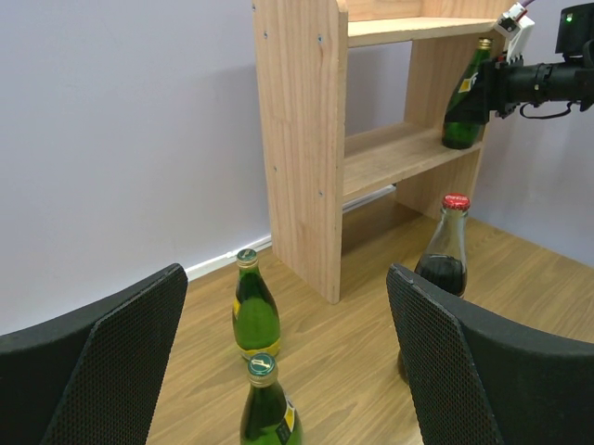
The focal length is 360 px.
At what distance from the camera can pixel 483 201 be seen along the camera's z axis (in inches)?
35.56

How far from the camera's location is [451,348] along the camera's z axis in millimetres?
87

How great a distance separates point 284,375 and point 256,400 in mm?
197

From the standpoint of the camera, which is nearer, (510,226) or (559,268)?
(559,268)

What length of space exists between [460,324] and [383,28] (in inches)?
20.50

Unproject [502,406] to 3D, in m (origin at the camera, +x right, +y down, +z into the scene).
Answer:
(0.037, 0.033, 0.065)

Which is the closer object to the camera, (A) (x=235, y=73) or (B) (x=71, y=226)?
(B) (x=71, y=226)

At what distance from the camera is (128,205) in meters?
0.62

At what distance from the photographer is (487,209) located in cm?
90.1

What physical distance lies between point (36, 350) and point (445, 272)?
401 mm

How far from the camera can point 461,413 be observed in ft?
0.27

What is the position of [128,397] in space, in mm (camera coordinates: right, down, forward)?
(-48, 48, 101)

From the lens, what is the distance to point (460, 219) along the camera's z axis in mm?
377

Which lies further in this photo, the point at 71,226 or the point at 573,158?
the point at 573,158

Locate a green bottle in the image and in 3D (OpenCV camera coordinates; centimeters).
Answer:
(459,133), at (30.0, -17.4, 67.6)

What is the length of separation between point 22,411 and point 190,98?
0.62m

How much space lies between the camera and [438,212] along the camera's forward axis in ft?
2.83

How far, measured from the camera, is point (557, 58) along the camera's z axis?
683 mm
